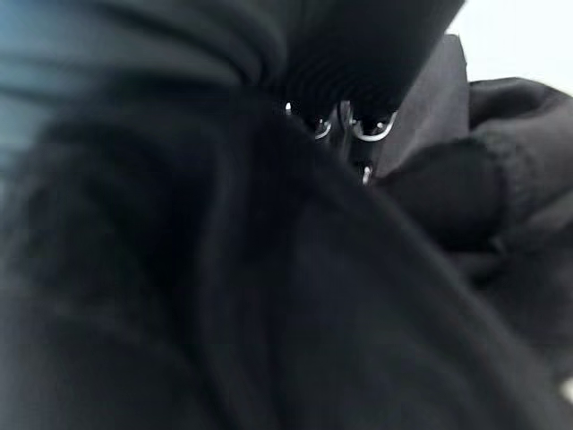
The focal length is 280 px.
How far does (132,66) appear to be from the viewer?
2.66 inches

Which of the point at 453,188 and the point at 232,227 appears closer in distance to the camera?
the point at 232,227

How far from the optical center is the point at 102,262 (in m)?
0.061

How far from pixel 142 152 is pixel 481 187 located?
93mm

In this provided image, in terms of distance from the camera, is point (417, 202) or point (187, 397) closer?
point (187, 397)

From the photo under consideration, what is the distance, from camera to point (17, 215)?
64 millimetres

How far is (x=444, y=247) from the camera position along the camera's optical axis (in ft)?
0.287

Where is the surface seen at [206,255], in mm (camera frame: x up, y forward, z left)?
(-6, 61, 14)

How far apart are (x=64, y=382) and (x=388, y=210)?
70mm

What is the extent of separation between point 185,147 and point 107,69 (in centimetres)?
2.6

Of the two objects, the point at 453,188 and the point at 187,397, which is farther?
the point at 453,188

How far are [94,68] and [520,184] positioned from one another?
0.115m

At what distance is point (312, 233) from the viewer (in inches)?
2.53

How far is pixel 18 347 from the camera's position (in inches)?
1.89

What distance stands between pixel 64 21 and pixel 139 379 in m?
0.074

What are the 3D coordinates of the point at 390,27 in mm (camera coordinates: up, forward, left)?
(47, 66, -27)

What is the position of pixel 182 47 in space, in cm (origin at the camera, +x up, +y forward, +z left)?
(4.2, 6.5, 2.1)

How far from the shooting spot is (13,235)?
62 millimetres

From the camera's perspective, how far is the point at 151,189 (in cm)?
6.8

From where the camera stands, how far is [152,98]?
0.237 ft

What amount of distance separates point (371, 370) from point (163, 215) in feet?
0.178
